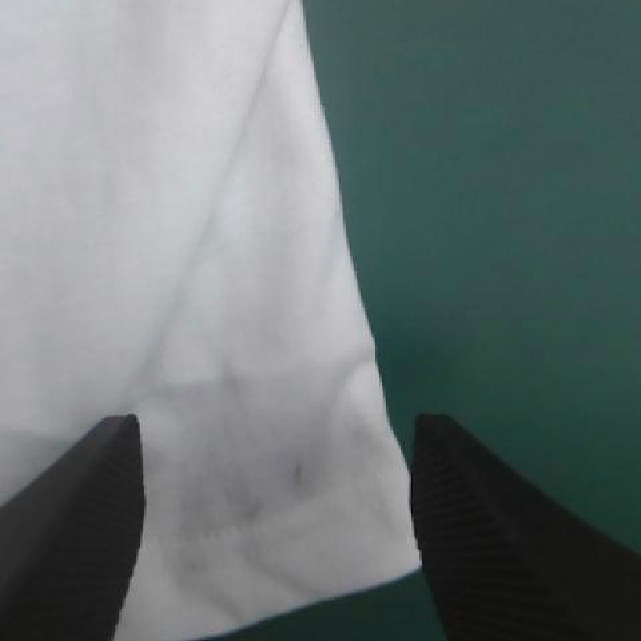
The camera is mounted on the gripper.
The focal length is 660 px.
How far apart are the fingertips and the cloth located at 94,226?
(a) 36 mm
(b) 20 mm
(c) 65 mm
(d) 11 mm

c

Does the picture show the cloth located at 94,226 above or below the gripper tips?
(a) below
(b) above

b

